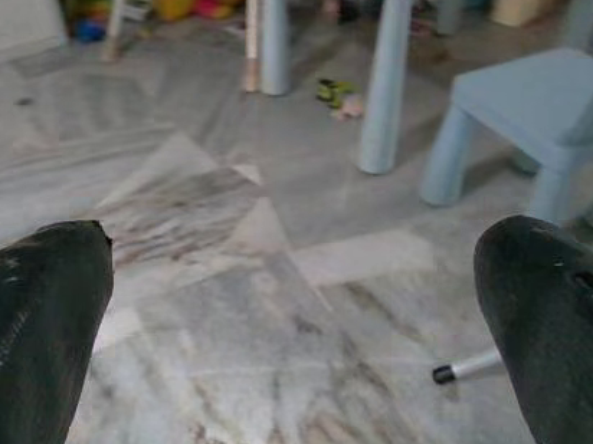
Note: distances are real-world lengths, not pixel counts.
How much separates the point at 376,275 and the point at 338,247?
0.098 m

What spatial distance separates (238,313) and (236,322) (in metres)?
0.019

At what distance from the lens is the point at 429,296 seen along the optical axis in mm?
1080

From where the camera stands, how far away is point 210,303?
1065 mm

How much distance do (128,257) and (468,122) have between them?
2.353 ft

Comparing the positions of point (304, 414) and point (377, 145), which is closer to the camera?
point (304, 414)

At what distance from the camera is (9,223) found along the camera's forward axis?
123.6 cm

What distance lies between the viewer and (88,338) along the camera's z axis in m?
0.087

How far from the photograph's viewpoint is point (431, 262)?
1.143 meters

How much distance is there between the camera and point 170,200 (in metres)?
1.285

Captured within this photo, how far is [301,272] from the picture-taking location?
1.123 m

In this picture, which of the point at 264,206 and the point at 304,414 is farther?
the point at 264,206

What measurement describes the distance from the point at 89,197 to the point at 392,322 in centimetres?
71.9

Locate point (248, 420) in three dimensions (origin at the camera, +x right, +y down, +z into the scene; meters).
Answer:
(-0.074, 0.305, 0.900)

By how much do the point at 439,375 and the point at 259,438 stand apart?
297 millimetres

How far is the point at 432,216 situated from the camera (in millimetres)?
1242

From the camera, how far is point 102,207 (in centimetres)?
127.0

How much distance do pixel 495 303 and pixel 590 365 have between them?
3.0 centimetres

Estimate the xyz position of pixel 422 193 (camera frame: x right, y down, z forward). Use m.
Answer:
(0.268, -0.061, 1.278)

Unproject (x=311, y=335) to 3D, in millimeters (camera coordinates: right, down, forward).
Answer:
(25, 196, 1016)
